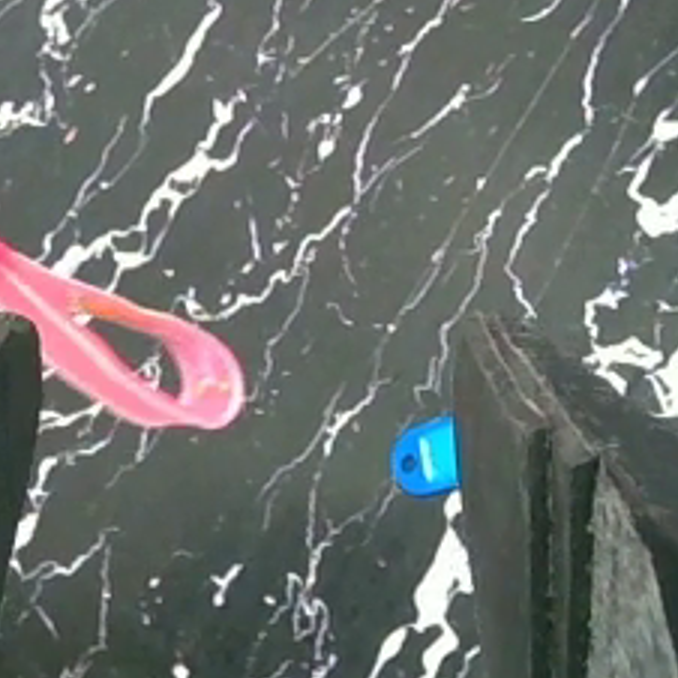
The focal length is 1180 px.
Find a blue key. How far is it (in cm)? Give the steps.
Pixel: (430, 451)
Edge pixels: (426, 421), (426, 496)
Size in pixels = 496 − 421 = 75 px
True size ≈ 2.4 cm
Depth = focal length × true size ÷ size in pixels = 1180 × 2.4 ÷ 75 = 37.8 cm
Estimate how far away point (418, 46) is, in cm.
44.8
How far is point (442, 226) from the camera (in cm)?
41.5
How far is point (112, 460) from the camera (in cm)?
45.7
